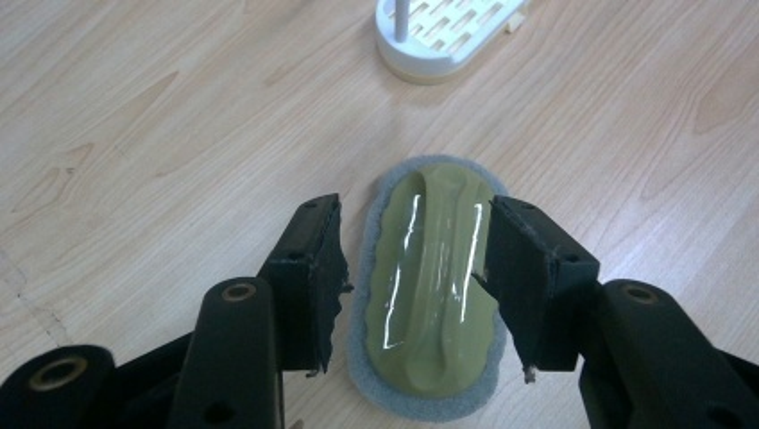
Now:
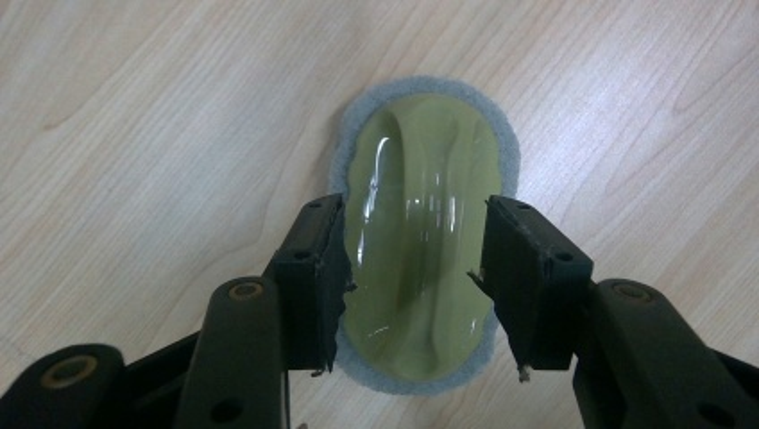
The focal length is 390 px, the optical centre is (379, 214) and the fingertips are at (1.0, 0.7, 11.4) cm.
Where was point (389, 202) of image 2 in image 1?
[412, 238]
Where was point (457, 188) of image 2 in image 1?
[464, 226]
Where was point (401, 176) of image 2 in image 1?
[423, 217]
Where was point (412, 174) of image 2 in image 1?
[432, 213]
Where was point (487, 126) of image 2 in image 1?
[490, 187]
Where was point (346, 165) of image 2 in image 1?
[380, 212]
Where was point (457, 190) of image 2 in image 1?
[464, 227]
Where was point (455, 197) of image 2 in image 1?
[463, 232]
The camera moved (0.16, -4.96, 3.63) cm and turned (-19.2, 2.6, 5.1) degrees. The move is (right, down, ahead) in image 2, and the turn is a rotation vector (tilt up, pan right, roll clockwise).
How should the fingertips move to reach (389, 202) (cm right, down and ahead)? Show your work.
Same point in image 1: (412, 238)
Lens distortion: small
With the camera's turn undone = (412, 238) rotated by (19.2, -2.6, -5.1) degrees = (391, 102)
Parallax in y = 102 − 202 = -100 px
Pixels from centre = 102 − 214 = -112 px
Depth = (focal length × move down − pixels from centre × move ahead) ÷ parallax = (390 × (-4.96) − (-112) × 3.63) ÷ (-100) = (-1934.4 − (-406.56)) ÷ (-100) = -1527.84 ÷ (-100) = 15.3 cm
Right of the camera = (x − centre x) × depth ÷ focal length = (389 − 379) × 15.3 ÷ 390 = 0.4 cm
Down from the camera = (y − centre y) × depth ÷ focal length = (202 − 214) × 15.3 ÷ 390 = -0.5 cm
From the fingertips = (right, down, depth) − fingertips = (0.4, -0.5, 15.3) − (1.0, 0.7, 11.4) = (-0.6, -1.2, 3.9) cm
If I closed now, would that point be between the fingertips? no
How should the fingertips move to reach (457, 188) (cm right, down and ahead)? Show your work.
Same point in image 1: (464, 226)
Lens distortion: small
With the camera's turn undone = (464, 226) rotated by (19.2, -2.6, -5.1) degrees = (444, 85)
Parallax in y = 85 − 188 = -103 px
Pixels from centre = 85 − 214 = -129 px
Depth = (focal length × move down − pixels from centre × move ahead) ÷ parallax = (390 × (-4.96) − (-129) × 3.63) ÷ (-103) = (-1934.4 − (-468.27)) ÷ (-103) = -1466.13 ÷ (-103) = 14.2 cm
Right of the camera = (x − centre x) × depth ÷ focal length = (457 − 379) × 14.2 ÷ 390 = 2.8 cm
Down from the camera = (y − centre y) × depth ÷ focal length = (188 − 214) × 14.2 ÷ 390 = -0.9 cm
From the fingertips = (right, down, depth) − fingertips = (2.8, -0.9, 14.2) − (1.0, 0.7, 11.4) = (1.8, -1.6, 2.8) cm
If I closed now, would that point be between the fingertips? no
